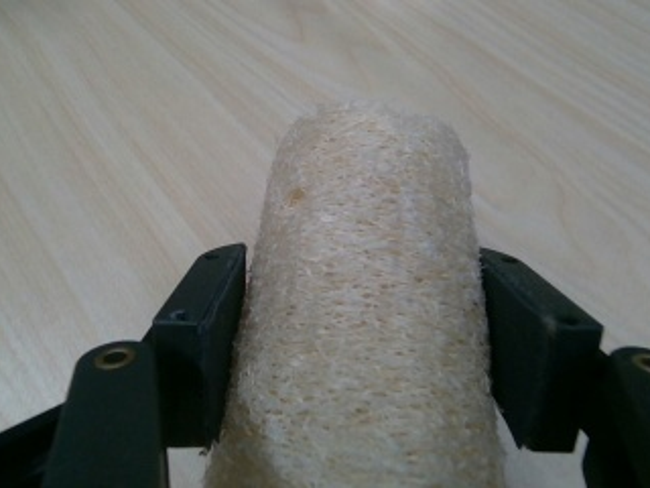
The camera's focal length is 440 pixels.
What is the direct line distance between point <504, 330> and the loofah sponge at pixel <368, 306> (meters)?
Estimated: 0.028 m.

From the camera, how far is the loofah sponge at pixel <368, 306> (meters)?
The camera is 0.068 m from the loofah sponge at pixel <368, 306>.

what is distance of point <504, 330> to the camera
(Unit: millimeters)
Looks like 79 mm.

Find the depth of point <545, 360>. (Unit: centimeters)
Its depth is about 6.7 cm.

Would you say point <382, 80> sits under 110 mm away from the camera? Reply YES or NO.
NO

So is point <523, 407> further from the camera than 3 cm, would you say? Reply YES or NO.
YES

